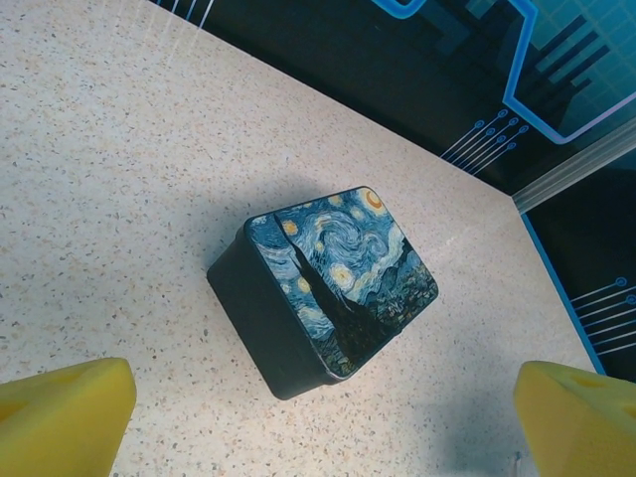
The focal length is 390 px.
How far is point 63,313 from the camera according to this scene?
243 mm

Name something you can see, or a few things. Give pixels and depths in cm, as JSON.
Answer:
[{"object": "black tin", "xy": [338, 282], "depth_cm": 29.4}]

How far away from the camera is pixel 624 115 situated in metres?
0.75

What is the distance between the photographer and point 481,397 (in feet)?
1.47

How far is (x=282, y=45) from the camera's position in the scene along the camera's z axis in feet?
1.83

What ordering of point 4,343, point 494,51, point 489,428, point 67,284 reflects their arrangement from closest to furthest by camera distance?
point 4,343 → point 67,284 → point 489,428 → point 494,51

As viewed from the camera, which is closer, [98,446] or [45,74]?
[98,446]

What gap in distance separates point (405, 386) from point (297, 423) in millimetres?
136

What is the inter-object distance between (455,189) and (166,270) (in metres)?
0.57

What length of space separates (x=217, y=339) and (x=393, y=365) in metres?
0.19

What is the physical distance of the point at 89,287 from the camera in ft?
0.85

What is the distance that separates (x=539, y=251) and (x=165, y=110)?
789 millimetres

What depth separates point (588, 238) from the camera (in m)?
0.80

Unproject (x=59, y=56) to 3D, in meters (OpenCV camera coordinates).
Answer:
(-0.232, -0.163, 0.343)

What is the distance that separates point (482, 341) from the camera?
509 mm

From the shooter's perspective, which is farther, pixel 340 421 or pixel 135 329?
pixel 340 421

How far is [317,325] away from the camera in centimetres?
26.1

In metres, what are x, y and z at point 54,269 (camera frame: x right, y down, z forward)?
(-0.174, 0.021, 0.252)
